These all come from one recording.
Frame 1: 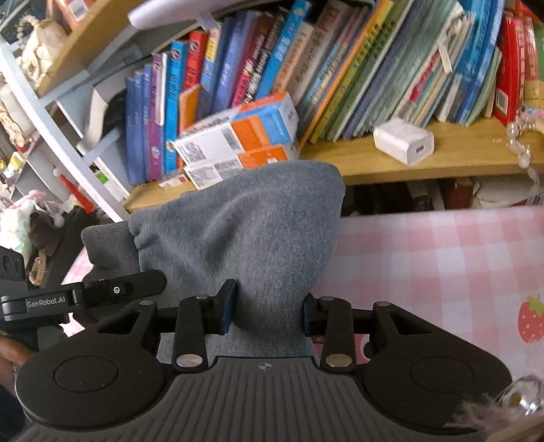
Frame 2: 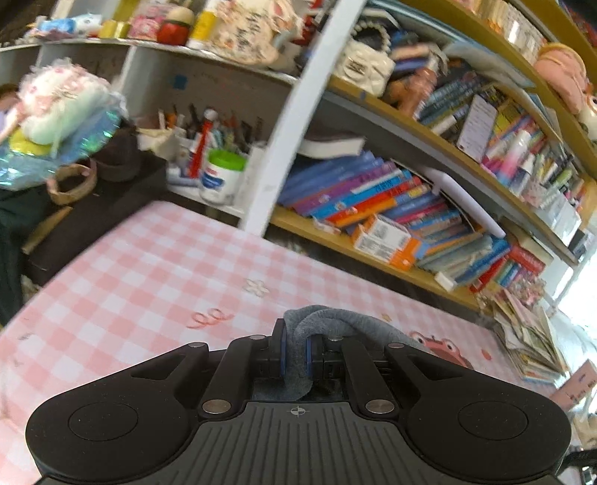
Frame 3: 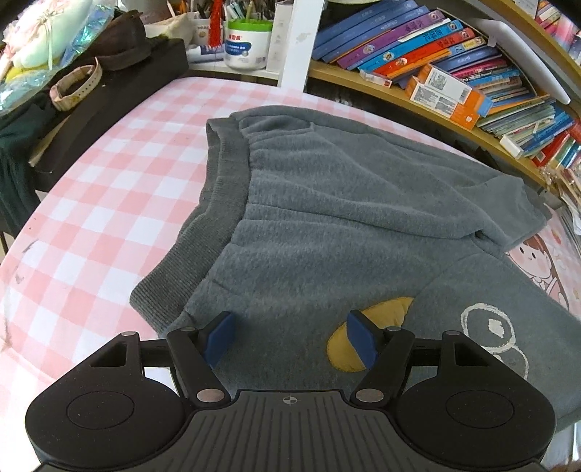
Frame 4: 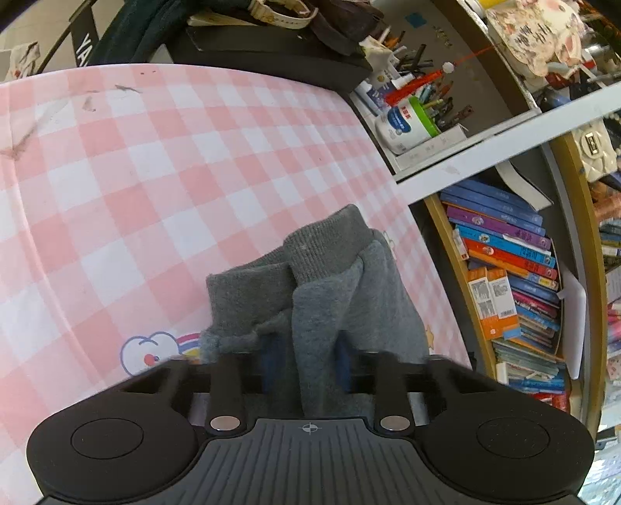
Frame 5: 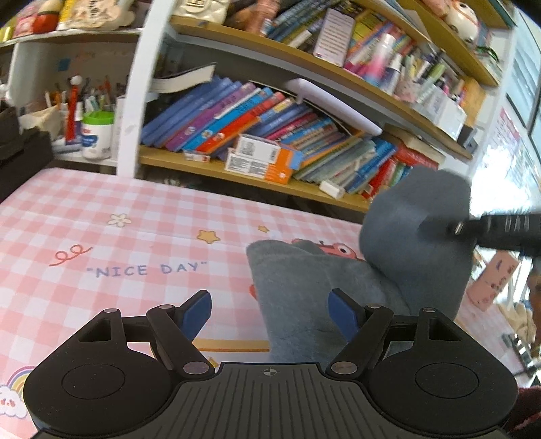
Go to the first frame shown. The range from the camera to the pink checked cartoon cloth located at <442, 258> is 17.8 centimetres.
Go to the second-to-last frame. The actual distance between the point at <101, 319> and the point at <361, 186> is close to 31.6 centimetres.
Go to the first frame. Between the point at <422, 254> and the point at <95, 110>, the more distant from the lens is the point at <95, 110>.
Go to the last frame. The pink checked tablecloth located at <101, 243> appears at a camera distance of 27.4 centimetres.
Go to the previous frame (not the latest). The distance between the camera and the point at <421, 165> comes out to 45.9 centimetres.
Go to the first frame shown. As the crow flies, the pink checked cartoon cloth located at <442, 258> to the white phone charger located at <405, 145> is 10.7 centimetres.
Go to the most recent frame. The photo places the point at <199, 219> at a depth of 40.1 centimetres.
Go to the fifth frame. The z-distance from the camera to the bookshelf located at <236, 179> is 51.5 centimetres.
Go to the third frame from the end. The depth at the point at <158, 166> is 23.7 centimetres.
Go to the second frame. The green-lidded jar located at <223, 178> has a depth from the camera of 53.8 centimetres.
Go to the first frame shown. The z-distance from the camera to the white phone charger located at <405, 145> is 19.7 centimetres.
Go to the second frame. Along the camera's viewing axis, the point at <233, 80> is 63.6 centimetres out.
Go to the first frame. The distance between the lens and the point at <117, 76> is 29.2 centimetres.
